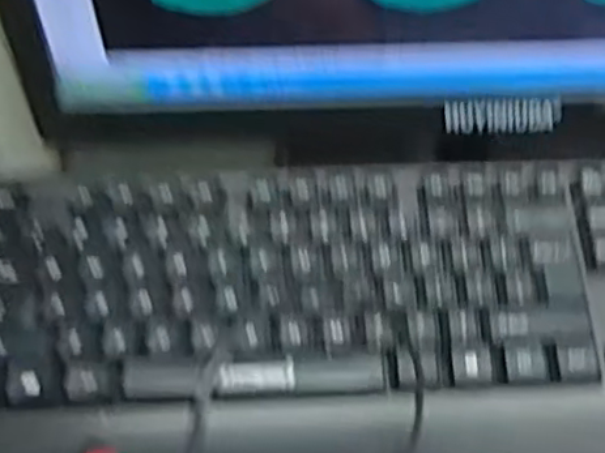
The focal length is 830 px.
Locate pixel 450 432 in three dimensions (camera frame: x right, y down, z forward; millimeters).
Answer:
(63, 89, 349)

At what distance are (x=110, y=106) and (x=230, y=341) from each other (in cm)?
12.5

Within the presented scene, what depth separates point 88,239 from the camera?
0.410 meters

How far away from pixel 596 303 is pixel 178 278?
0.194 meters

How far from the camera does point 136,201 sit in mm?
419

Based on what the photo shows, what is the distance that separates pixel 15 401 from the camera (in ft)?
1.196

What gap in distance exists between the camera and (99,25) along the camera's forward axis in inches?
15.27

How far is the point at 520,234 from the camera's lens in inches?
15.54

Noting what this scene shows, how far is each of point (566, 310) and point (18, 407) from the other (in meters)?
0.243

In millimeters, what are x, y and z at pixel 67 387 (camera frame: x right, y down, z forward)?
(-98, 69, 364)

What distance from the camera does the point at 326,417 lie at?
35.7cm

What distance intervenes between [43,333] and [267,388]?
0.102m

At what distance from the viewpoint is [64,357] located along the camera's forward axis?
1.222 feet

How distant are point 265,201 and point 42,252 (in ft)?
0.344

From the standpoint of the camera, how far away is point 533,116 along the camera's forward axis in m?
0.401

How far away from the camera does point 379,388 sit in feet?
1.176

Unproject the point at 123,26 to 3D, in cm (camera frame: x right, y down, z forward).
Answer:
(-7.7, -8.7, 39.1)

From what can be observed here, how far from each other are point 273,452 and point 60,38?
203 mm
